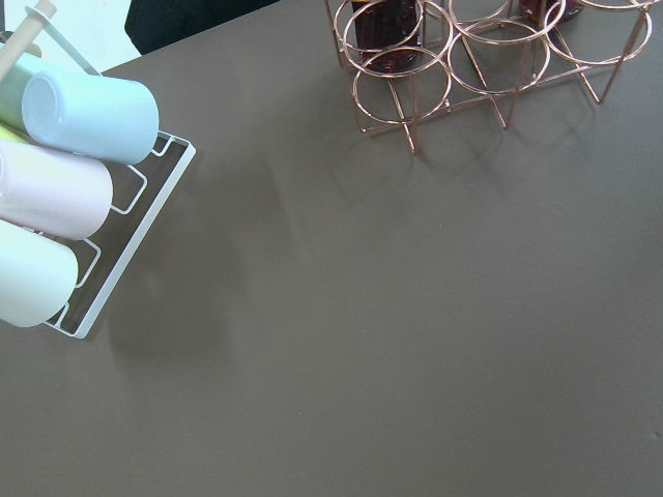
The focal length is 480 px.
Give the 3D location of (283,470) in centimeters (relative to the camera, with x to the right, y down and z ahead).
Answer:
(-3.9, 17.7, 38.7)

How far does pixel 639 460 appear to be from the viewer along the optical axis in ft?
1.137

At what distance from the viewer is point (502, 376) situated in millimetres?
383

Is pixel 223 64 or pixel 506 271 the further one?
pixel 223 64

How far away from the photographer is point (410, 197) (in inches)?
17.87

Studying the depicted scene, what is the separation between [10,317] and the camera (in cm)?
36.4

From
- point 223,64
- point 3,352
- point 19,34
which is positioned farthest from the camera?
point 223,64

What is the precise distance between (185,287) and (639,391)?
392mm

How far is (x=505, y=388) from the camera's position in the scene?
0.380 metres

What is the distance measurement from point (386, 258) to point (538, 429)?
182 mm

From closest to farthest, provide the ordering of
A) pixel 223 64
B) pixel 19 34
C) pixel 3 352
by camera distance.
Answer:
pixel 19 34, pixel 3 352, pixel 223 64

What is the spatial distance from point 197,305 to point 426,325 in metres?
0.211

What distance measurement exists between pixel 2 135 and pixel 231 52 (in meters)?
0.259

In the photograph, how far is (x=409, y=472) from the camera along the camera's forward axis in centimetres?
37.1

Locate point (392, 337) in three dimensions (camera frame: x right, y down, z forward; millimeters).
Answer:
(51, 73, 410)

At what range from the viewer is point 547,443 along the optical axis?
1.184ft

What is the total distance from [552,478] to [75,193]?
42.3 centimetres

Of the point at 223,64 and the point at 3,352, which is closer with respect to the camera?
the point at 3,352

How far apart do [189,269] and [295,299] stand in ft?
0.372

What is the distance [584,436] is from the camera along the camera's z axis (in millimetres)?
358

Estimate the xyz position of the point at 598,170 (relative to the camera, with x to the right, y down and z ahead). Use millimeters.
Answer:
(238, -73, 431)

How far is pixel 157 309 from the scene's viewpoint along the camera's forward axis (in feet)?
1.506

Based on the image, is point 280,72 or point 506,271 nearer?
point 506,271
